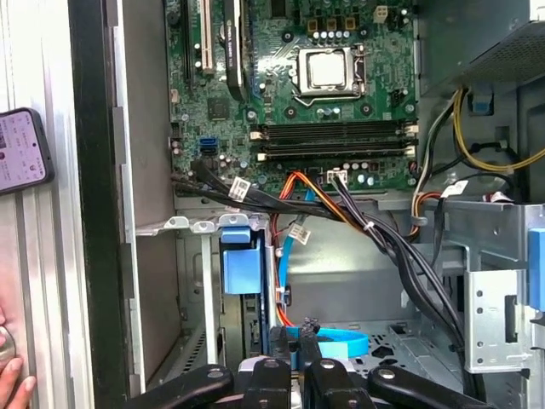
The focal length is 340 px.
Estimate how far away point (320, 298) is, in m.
0.361
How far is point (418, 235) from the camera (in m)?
0.318
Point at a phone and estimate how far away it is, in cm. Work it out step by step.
Position in the image: (21, 149)
Opposite edges: (27, 107), (27, 187)
Size in the image = 187 - 107 = 80 px
Real size ~ 8.2 cm
Distance = focal length * real size / size in the image = 340 * 8.2 / 80 = 34.8 cm
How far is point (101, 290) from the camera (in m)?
0.184
